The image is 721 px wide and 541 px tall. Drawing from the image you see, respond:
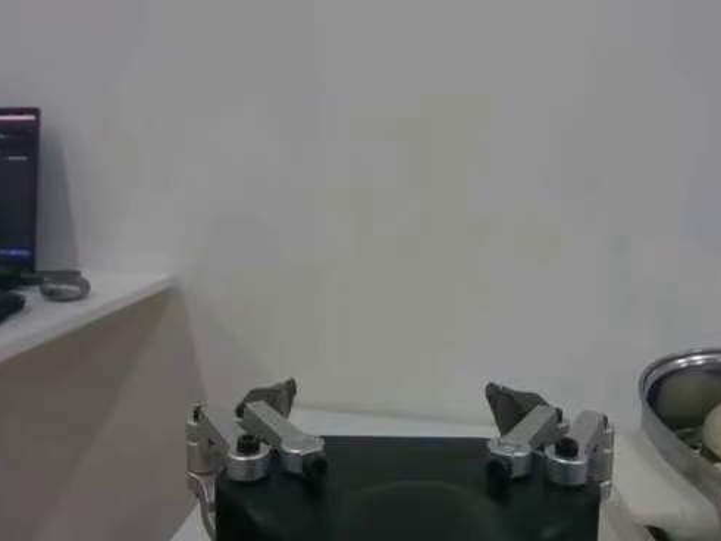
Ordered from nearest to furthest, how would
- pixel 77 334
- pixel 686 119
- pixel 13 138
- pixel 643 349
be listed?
pixel 686 119, pixel 643 349, pixel 13 138, pixel 77 334

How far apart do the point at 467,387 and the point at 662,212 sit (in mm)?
356

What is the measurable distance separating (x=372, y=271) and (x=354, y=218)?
0.080 m

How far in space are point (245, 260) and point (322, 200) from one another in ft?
0.497

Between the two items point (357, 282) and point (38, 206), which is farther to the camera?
point (38, 206)

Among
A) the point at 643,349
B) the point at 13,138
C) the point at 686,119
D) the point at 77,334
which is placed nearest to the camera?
the point at 686,119

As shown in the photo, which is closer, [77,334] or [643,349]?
[643,349]

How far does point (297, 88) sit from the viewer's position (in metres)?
0.676

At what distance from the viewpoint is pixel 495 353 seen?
691mm

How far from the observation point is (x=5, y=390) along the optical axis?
872 mm

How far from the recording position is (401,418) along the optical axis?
2.369ft

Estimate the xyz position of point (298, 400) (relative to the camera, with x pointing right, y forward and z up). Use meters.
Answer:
(-0.097, 0.762, -0.204)

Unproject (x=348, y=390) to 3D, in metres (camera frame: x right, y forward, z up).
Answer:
(-0.018, 0.743, -0.184)

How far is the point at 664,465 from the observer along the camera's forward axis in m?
0.291

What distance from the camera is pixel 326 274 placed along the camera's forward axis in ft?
2.352

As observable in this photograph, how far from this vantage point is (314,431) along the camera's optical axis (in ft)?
2.258

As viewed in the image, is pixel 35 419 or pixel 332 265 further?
pixel 35 419

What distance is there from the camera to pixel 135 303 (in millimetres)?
787

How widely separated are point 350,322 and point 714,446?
46.4 centimetres

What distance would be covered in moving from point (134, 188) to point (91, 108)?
0.135 m

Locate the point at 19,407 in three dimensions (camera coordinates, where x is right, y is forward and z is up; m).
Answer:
(-0.610, 0.874, -0.246)

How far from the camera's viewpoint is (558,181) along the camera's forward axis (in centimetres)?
63.5

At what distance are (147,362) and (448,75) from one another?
64.4 centimetres
